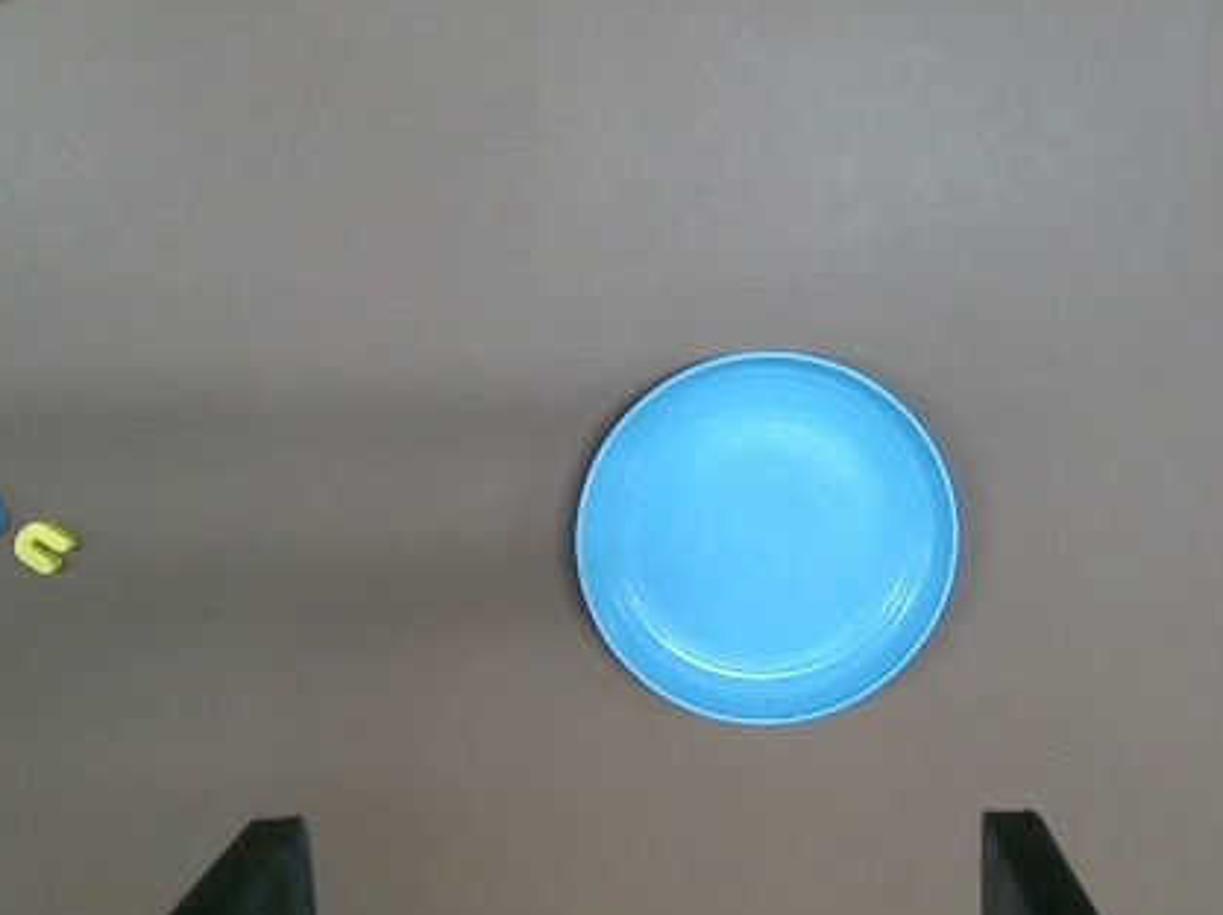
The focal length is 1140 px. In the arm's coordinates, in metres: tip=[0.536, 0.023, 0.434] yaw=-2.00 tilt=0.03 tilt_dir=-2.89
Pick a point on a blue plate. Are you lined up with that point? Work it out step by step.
Blue plate: at (766, 529)
Spot straight below the gripper: (680, 419)
Gap right in the picture ≈ 0.045 m
Gap up in the picture ≈ -0.060 m
Picture right, in the arm's axes = (cos(yaw), sin(yaw)) = (cos(-2.00), sin(-2.00)) = (-0.416, -0.909)
Picture up, in the arm's axes = (-sin(yaw), cos(yaw)) = (0.909, -0.416)
Move = gap right × picture right + gap up × picture up = 0.045 × (-0.416, -0.909) + (-0.060) × (0.909, -0.416) = (-0.073, -0.016) m
New position = tip + move = (0.536, 0.023) + (-0.073, -0.016) = (0.463, 0.007) m
Length of the move = √((-0.073)² + (-0.016)²) = 0.075 m
Lined up (within 0.02 m)? 0.075 ≥ 0.02, so no
